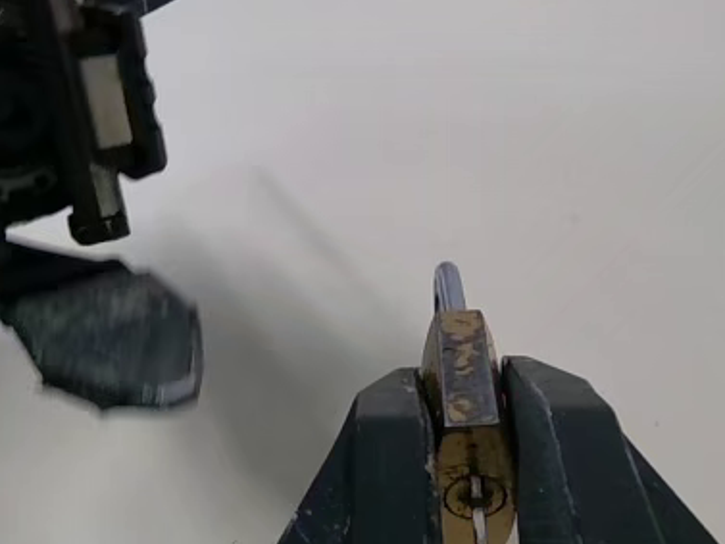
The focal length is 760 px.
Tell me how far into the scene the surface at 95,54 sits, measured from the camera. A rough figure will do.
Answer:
16 cm
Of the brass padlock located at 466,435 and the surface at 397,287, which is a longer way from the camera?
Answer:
the surface at 397,287
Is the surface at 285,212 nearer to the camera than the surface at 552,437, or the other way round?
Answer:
the surface at 552,437
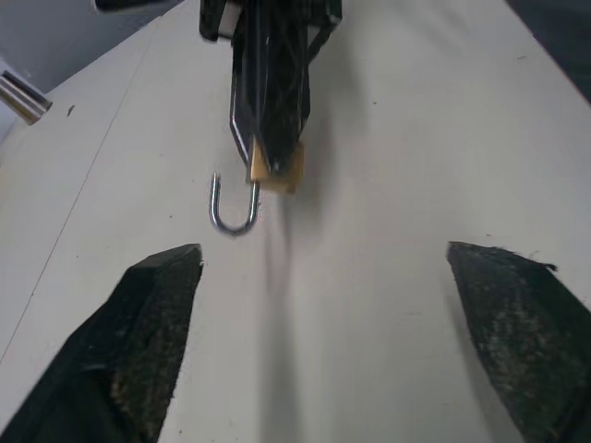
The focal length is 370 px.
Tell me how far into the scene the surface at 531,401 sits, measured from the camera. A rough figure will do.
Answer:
7 cm
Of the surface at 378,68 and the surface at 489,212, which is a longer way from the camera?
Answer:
the surface at 378,68
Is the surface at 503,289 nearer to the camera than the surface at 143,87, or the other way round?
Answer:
the surface at 503,289
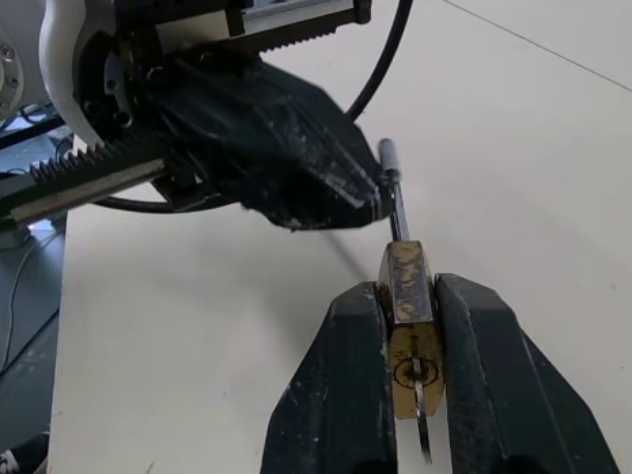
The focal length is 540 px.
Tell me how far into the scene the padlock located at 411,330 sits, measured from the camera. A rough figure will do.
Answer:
9 cm
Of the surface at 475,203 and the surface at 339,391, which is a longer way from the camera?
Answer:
the surface at 475,203
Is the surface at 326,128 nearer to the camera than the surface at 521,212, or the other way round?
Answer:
the surface at 326,128
